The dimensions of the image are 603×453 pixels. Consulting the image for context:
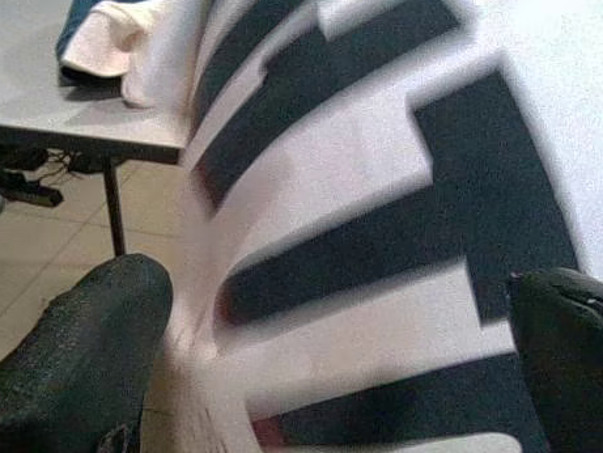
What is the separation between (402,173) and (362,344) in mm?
49

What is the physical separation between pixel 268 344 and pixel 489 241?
0.074 meters

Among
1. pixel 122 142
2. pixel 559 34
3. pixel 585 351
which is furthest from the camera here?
pixel 122 142

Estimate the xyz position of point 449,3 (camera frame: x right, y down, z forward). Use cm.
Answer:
(4.2, -6.3, 15.2)

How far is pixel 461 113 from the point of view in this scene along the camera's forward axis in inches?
5.57

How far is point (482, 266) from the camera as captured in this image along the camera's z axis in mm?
134

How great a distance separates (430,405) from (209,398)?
3.01 inches

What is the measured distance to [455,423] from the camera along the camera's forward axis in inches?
5.35

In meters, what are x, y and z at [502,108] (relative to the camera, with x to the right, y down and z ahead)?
(0.051, -0.030, 0.137)

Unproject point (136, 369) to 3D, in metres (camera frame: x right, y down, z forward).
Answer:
(-0.025, 0.022, 0.081)

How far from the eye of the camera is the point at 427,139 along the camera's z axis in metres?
0.145

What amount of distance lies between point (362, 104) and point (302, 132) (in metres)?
0.021

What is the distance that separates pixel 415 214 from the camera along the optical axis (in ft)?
0.471

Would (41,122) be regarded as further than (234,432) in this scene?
Yes

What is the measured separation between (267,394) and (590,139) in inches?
4.49

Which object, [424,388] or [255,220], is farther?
[255,220]

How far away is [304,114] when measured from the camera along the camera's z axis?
0.167 metres

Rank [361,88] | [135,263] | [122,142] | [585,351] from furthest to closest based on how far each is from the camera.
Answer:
[122,142] → [361,88] → [135,263] → [585,351]

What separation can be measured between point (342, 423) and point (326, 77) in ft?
0.338

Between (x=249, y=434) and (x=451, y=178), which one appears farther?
(x=249, y=434)

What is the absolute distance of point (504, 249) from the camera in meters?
0.132

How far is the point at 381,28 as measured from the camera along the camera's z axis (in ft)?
0.528

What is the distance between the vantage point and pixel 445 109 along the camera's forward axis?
14.4cm
